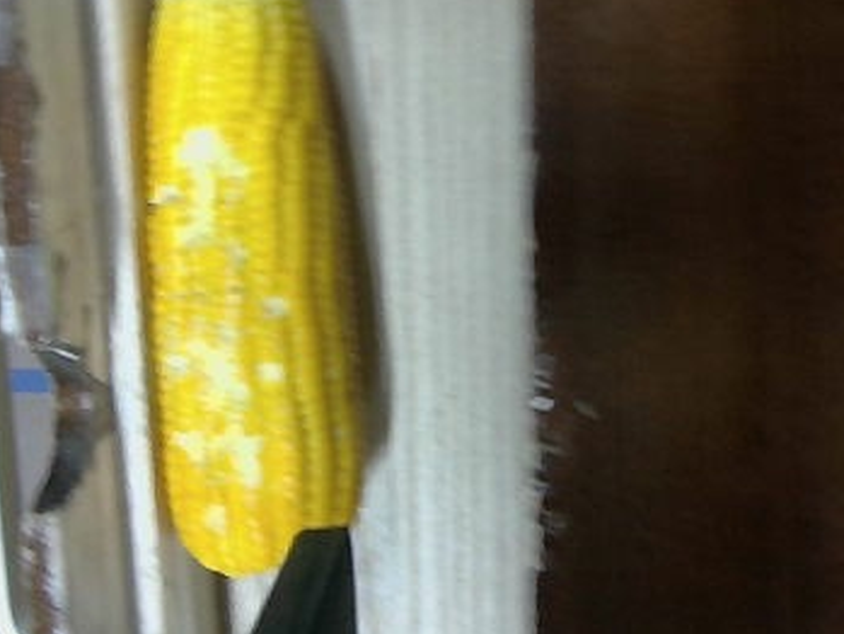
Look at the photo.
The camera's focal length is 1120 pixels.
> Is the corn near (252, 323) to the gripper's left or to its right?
Left.
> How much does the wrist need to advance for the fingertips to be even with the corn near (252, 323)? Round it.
0.11 metres.
